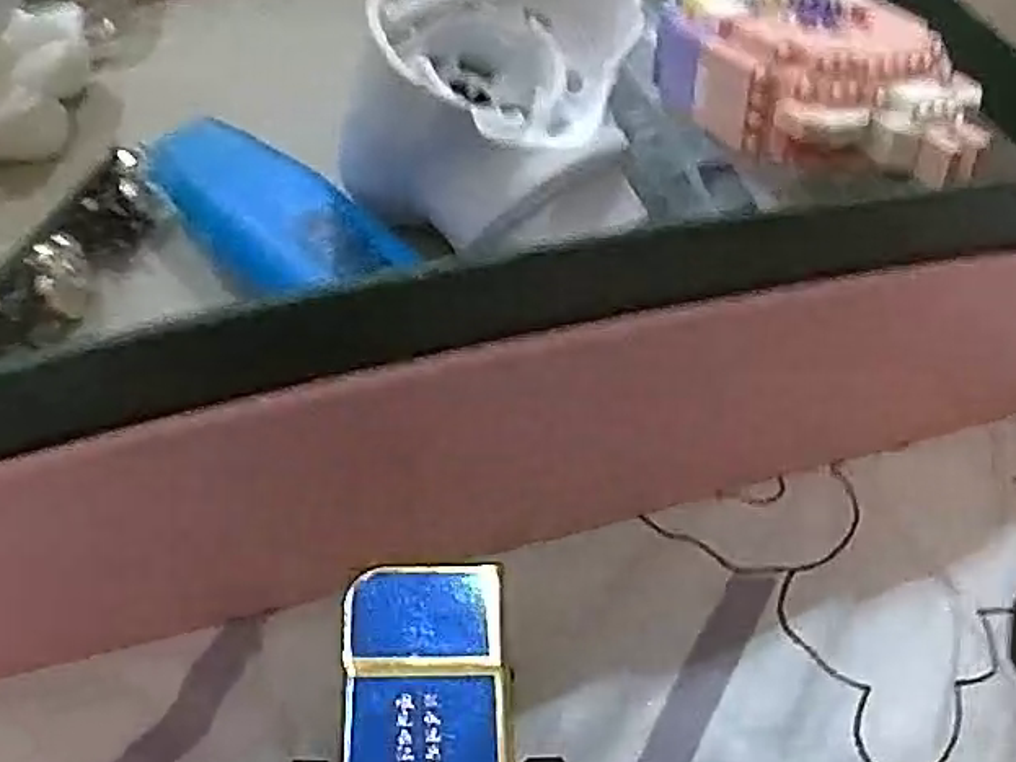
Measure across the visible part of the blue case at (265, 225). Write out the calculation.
Physical span ≈ 2.6 cm
Edges: (224, 278), (311, 168)
Span in the image = √((311 - 224)² + (278 - 168)²) = 140 px
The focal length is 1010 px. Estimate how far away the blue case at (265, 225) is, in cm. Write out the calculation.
Distance = focal length · physical span / span in the image = 1010 · 2.6 / 140 = 18.8 cm
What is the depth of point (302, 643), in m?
0.148
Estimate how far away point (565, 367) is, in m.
0.126
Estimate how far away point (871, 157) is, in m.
0.140
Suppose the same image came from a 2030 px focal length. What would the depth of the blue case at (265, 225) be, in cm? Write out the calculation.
Distance = focal length · physical span / span in the image = 2030 · 2.6 / 140 = 37.7 cm
